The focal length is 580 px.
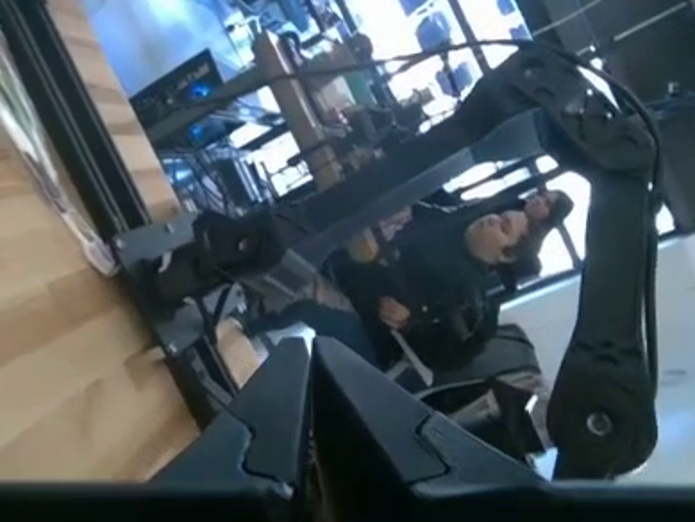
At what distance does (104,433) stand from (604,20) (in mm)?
4393

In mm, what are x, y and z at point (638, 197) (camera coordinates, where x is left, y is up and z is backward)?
(-192, 43, -416)

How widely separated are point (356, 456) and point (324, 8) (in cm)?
436.1

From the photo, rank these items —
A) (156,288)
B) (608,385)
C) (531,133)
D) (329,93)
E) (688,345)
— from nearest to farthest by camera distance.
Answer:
(608,385) < (531,133) < (156,288) < (329,93) < (688,345)

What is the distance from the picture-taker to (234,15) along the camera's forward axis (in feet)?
13.508

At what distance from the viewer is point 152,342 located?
53.7 cm

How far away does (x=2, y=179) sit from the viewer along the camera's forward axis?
0.431m

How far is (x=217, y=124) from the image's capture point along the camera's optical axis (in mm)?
2565

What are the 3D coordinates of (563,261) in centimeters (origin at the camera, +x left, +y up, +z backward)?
(-158.0, -0.4, -456.1)

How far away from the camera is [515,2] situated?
13.251 feet

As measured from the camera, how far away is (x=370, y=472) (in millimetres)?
70

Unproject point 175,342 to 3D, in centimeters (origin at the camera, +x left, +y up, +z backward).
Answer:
(16.2, -7.7, -53.1)

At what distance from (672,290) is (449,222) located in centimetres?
300.7

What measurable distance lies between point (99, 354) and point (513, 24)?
13.778 feet

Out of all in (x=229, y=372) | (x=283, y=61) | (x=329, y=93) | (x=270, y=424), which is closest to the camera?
(x=270, y=424)

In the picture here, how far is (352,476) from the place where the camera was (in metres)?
0.078

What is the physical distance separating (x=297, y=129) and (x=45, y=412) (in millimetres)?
1447

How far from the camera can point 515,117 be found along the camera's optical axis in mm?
459

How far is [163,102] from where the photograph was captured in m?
2.322

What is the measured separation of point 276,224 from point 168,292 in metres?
0.124

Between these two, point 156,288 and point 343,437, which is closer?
point 343,437

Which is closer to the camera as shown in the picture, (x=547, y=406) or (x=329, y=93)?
(x=547, y=406)

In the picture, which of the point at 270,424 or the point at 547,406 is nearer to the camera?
the point at 270,424
